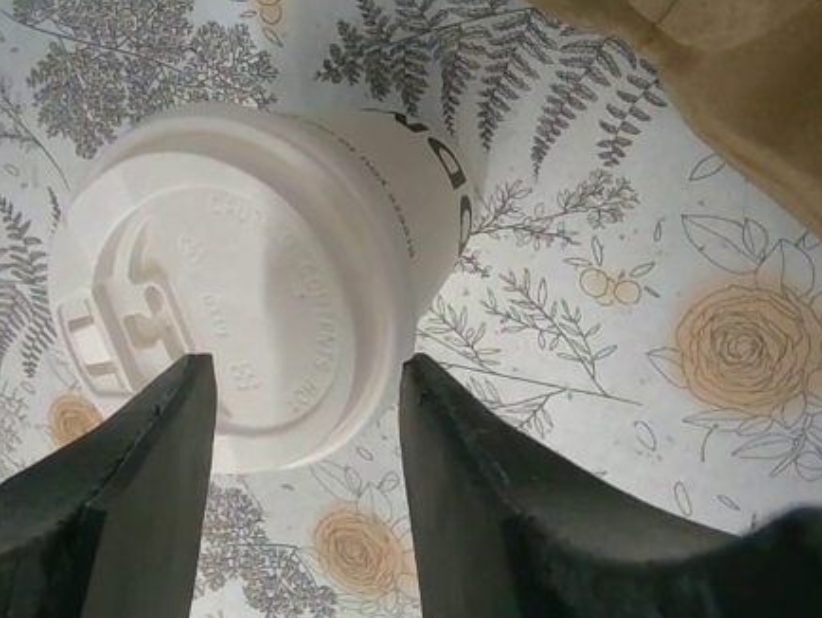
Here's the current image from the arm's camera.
Which way should the gripper drift, right or left, to steer clear of the cup?
Answer:
right
Moving the cup the greatest distance sideways to touch a side border, which border, left or right, would it touch?
Answer:
right
